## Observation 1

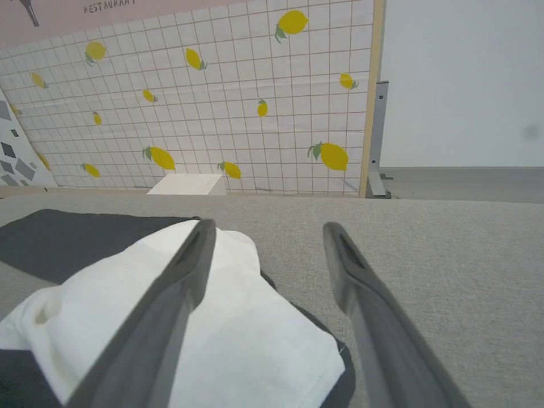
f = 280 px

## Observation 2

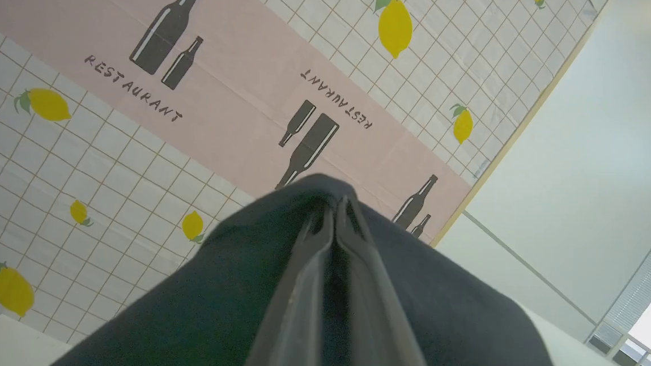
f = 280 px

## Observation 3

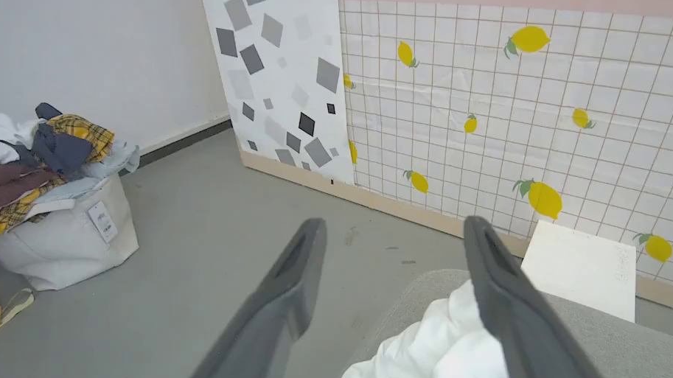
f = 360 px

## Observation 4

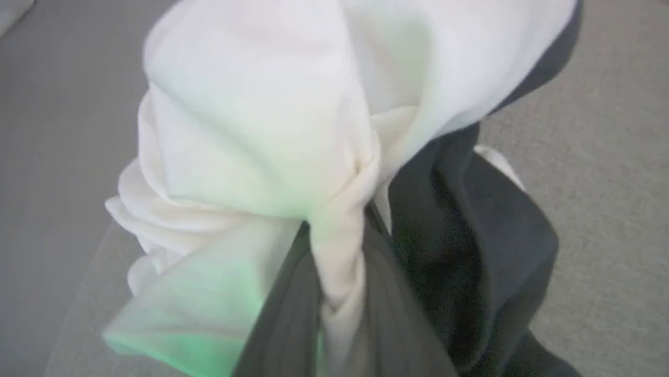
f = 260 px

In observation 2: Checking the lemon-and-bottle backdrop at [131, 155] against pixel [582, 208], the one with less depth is the lemon-and-bottle backdrop at [131, 155].
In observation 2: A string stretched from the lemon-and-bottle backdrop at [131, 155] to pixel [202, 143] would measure 5.2in.
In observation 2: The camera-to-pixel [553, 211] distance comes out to 32.0in.
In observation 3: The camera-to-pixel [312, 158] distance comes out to 49.3in.
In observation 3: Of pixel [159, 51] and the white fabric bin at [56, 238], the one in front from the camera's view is the white fabric bin at [56, 238].
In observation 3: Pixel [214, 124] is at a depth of 73.2in.
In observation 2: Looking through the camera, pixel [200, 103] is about 20.5in away.
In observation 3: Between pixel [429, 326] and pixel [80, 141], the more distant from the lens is pixel [80, 141].
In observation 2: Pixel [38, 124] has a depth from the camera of 18.6in.
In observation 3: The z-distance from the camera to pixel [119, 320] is 36.7in.
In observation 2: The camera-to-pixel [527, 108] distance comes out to 24.8in.
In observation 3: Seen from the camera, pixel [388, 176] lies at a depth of 43.0in.
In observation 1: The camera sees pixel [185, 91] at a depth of 32.3in.
